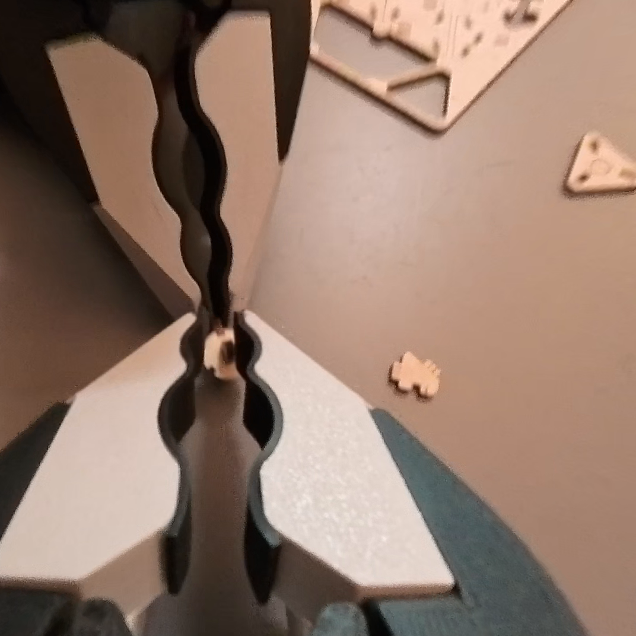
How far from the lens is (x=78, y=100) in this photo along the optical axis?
0.125 meters

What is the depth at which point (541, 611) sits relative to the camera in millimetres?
65

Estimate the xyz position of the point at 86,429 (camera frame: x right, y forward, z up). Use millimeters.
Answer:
(-43, 80, -21)

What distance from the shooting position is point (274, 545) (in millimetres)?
68

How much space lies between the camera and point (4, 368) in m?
0.162

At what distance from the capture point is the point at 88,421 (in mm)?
81

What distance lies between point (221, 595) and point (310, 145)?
184 millimetres

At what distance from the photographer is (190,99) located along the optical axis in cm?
14.1

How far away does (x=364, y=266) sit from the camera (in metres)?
0.200

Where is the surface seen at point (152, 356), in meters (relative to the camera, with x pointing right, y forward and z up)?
(-0.039, 0.103, -0.009)

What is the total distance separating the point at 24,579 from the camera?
5.4 centimetres

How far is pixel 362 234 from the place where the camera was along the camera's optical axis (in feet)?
0.676

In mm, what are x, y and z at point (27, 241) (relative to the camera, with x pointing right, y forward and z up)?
(-125, 185, 32)
